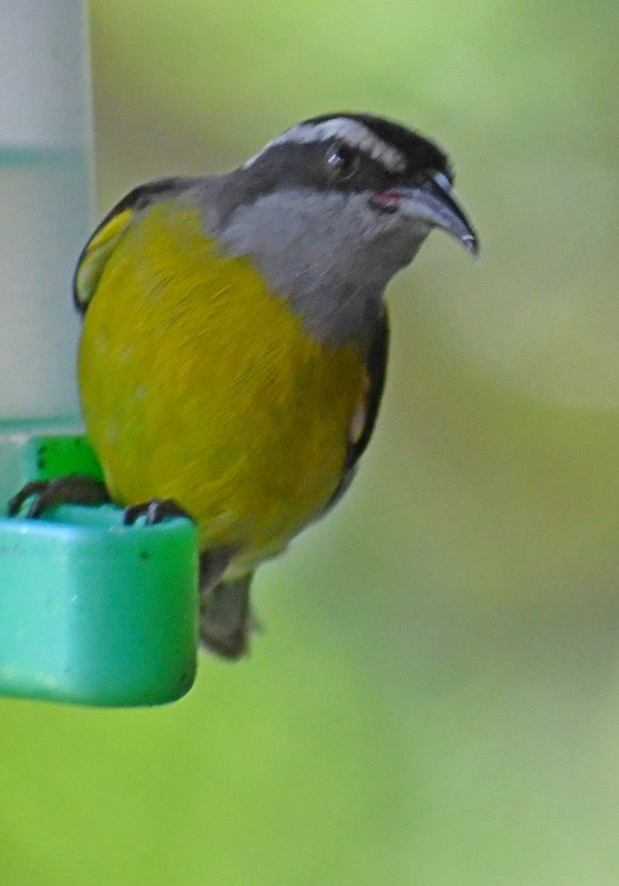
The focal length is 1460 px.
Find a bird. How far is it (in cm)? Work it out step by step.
Position in the image: (249, 342)
Opposite edges: (200, 634), (356, 116)
Apparent size = √((356 - 200)² + (634 - 116)²) = 541 px
Physical size ≈ 8.4 cm
Distance = focal length · physical size / apparent size = 1460 · 8.4 / 541 = 22.7 cm
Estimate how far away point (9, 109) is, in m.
0.205
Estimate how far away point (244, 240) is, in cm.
22.8
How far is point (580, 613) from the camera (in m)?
0.274
